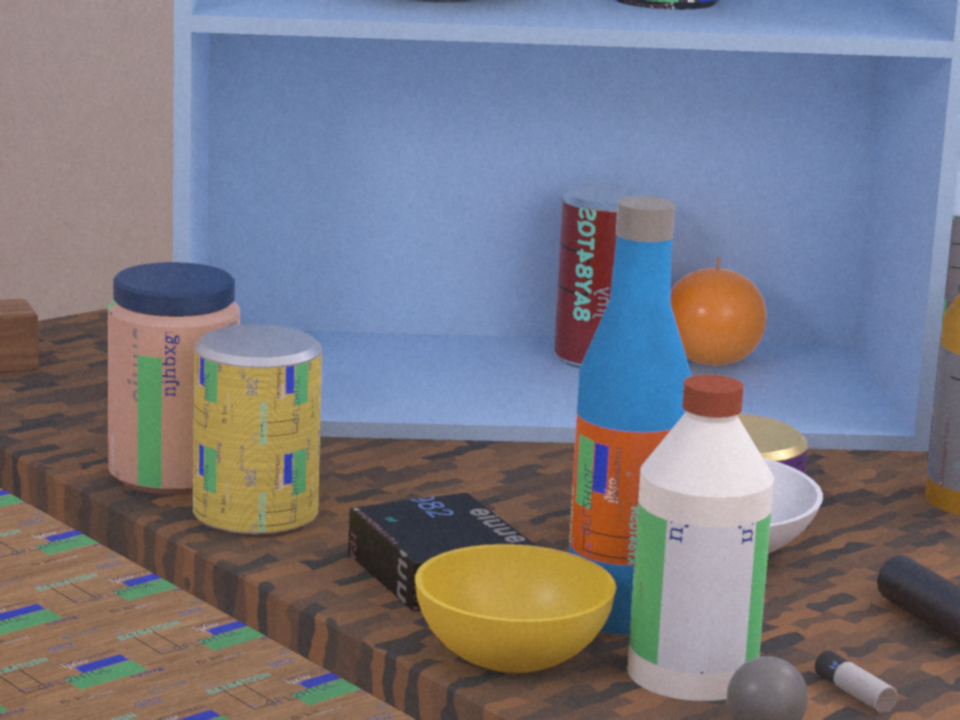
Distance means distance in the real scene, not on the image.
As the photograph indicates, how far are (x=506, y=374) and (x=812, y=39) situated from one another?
13.13 inches

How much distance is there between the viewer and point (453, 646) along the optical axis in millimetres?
1254

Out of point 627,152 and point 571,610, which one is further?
point 627,152

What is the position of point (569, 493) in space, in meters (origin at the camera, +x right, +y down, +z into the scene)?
(0.056, 0.083, 1.526)

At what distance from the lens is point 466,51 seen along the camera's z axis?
1743mm

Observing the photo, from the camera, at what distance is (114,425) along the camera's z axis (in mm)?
1493

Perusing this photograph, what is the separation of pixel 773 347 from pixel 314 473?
48.8 centimetres

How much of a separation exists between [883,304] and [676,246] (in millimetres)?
160

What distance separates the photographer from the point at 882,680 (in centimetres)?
127.8

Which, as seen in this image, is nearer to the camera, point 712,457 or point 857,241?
point 712,457

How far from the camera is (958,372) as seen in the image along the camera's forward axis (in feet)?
4.92

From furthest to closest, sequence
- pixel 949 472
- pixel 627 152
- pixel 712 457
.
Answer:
pixel 627 152 → pixel 949 472 → pixel 712 457

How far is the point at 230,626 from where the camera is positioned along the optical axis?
2871 millimetres

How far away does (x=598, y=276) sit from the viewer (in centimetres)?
171.0

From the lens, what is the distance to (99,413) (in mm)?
1634

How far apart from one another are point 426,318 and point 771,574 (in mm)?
467

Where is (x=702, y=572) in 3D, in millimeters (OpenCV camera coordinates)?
(111, 106, 1224)

